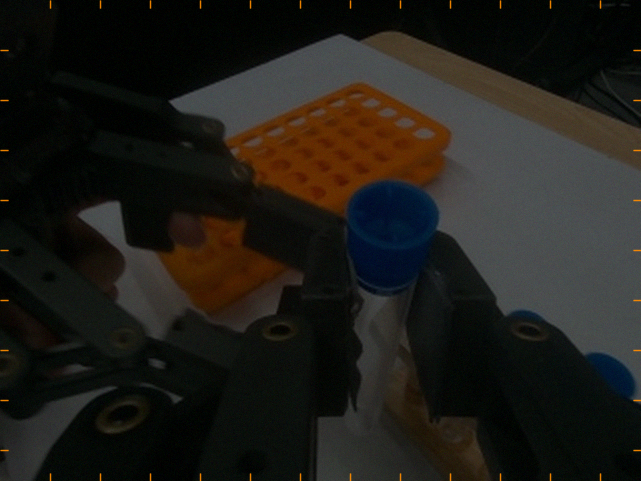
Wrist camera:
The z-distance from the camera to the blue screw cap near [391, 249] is 0.064 metres.
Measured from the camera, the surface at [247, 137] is 0.374 metres away.
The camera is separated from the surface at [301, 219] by 0.131 metres.
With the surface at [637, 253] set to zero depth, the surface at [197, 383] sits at -0.219 metres.
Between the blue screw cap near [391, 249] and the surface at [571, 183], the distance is 0.370 metres.
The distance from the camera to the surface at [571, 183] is 0.367 metres.
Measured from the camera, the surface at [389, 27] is 1.540 metres away.
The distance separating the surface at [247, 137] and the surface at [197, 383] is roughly 0.310 metres.
